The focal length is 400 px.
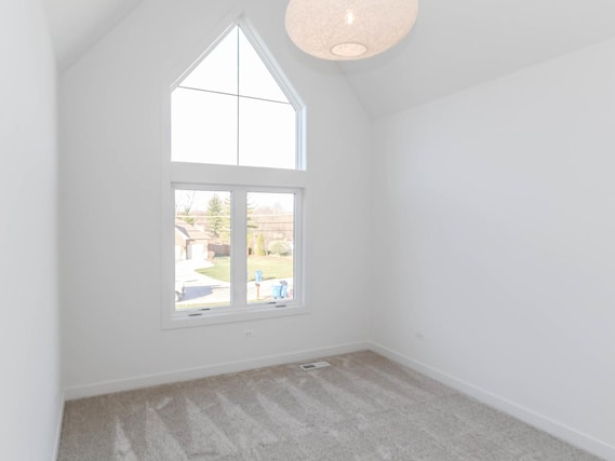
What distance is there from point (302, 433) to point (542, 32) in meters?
3.18

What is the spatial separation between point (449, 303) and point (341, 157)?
1880mm

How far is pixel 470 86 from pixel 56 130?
329cm

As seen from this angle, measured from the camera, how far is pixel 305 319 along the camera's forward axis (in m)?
4.18

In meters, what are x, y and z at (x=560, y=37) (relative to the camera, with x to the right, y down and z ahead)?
(1.68, -1.28, 2.67)

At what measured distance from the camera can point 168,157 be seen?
3.46 metres

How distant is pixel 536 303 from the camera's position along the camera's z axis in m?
2.91

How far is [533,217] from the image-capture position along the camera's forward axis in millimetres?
2932

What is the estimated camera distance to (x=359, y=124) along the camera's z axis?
445 centimetres

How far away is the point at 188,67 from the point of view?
3.61 metres

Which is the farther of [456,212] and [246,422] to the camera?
[456,212]

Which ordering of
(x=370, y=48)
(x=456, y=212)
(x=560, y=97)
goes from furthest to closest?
(x=456, y=212) > (x=560, y=97) > (x=370, y=48)

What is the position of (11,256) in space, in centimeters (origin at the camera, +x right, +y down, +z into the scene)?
(-97, 9, 127)

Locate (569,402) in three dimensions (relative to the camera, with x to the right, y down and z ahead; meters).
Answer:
(1.77, 1.16, 2.73)

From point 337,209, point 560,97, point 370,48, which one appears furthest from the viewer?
point 337,209

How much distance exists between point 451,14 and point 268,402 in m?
3.34

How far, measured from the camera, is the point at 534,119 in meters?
2.93

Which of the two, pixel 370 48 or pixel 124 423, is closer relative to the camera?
pixel 370 48

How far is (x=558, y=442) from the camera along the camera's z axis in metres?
2.70

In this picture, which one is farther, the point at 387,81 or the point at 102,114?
the point at 387,81

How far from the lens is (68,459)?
2380mm

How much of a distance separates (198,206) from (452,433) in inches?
110

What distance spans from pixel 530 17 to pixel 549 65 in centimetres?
37
